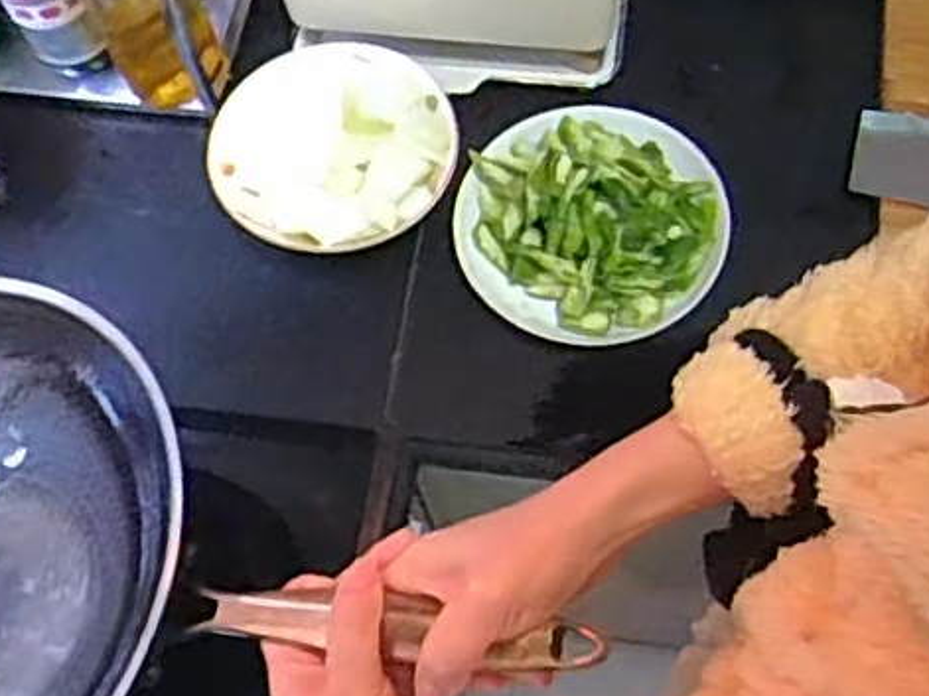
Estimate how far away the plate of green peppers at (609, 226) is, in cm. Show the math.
Edge pixels: (452, 226), (733, 226)
Physical size ≈ 20.5 cm
Size in the image = 733 - 452 = 281 px
Focal length ≈ 1120 px
Distance from the camera = focal length × physical size / size in the image = 1120 × 20.5 / 281 = 81.7 cm
